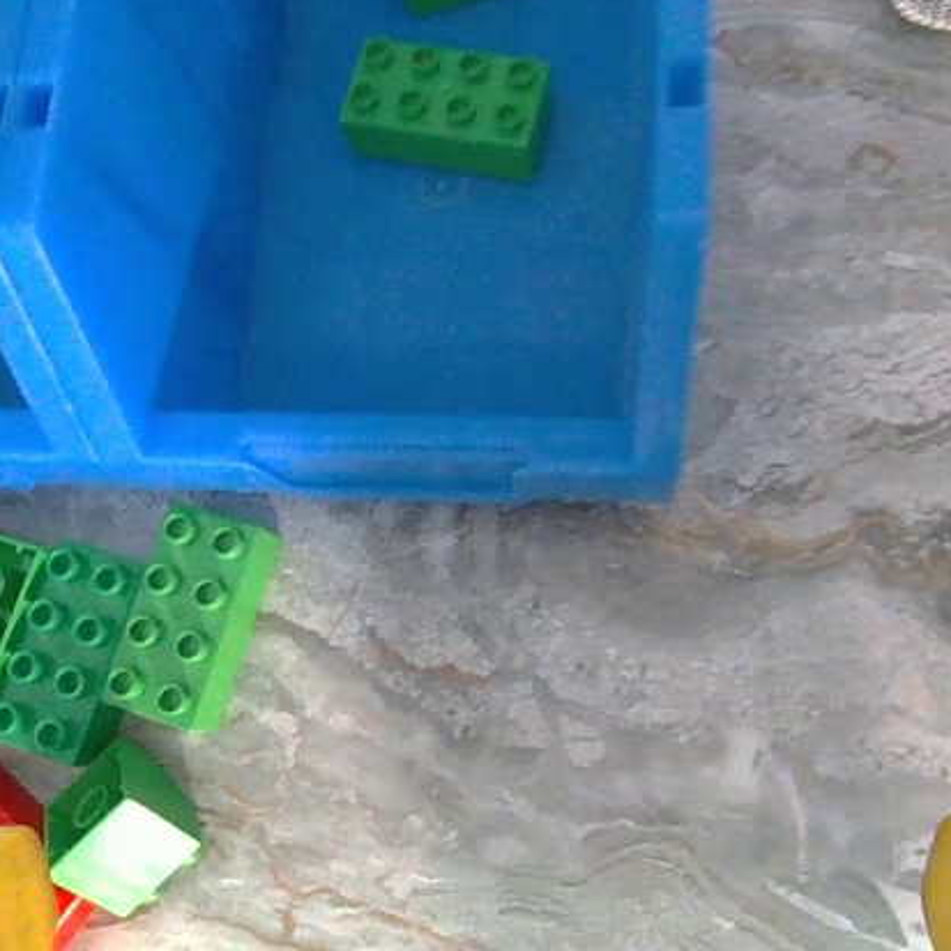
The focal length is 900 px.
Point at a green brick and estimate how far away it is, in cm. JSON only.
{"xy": [422, 102], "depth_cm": 28.4}
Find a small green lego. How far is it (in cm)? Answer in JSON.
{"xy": [70, 613], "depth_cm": 27.2}
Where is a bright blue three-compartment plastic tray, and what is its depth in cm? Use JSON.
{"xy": [229, 302], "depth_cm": 28.7}
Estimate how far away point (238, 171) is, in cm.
29.4
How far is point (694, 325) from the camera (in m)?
0.189
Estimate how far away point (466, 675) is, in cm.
27.3
